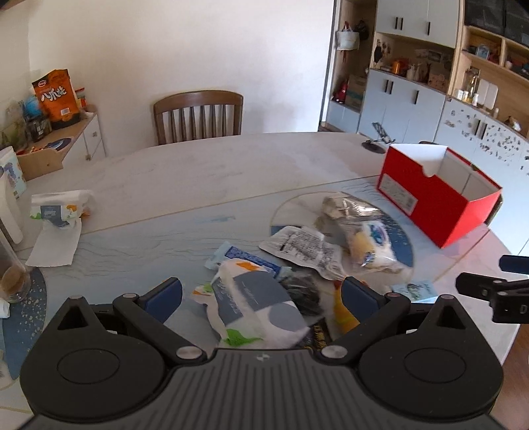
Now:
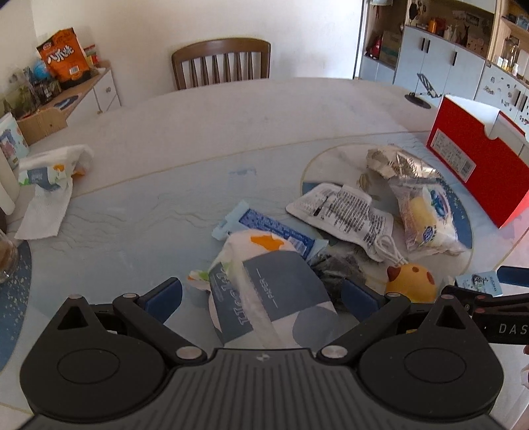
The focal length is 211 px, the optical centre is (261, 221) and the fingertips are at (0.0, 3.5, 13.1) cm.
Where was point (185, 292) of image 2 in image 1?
[187, 305]
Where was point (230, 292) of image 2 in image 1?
[227, 295]
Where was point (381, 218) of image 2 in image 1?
[332, 249]
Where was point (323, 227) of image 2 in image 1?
[287, 257]
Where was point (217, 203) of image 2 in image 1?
[205, 243]
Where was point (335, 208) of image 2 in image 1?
[296, 244]
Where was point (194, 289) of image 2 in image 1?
[194, 302]
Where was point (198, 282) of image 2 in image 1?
[198, 296]
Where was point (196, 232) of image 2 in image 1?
[191, 263]
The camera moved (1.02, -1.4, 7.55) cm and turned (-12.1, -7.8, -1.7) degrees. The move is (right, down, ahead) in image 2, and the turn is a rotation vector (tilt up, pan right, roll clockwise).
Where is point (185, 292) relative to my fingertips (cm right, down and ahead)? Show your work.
Same point in image 1: (187, 305)
Lens distortion: too large to triangulate
Depth ≈ 17.5 cm
Right of the camera ≈ -6.9 cm
Down from the camera ≈ 6.4 cm
Offset = (right, down, depth) - fingertips = (-6.9, 6.4, 17.5) - (0.0, 3.5, 13.1) = (-6.9, 2.9, 4.4) cm
If I closed now, would that point be between the fingertips? no
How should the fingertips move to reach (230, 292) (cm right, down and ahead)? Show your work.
Same point in image 1: (227, 295)
Lens distortion: small
Without the rotation = (227, 295) rotated by (12.1, 7.8, 1.7) degrees = (256, 247)
Disparity in y = 247 - 292 = -45 px
Pixels from centre = 247 - 221 = 26 px
Depth = (focal length × move down - pixels from centre × move ahead) / disparity = (211 × (-1.4) - 26 × 7.55) / (-45) = (-295.4 - 196.3) / (-45) = -491.7 / (-45) = 10.9 cm
Right of the camera ≈ -1.7 cm
Down from the camera ≈ 3.9 cm
Offset = (right, down, depth) - fingertips = (-1.7, 3.9, 10.9) - (0.0, 3.5, 13.1) = (-1.7, 0.4, -2.2) cm
If I closed now, would that point be between the fingertips? yes
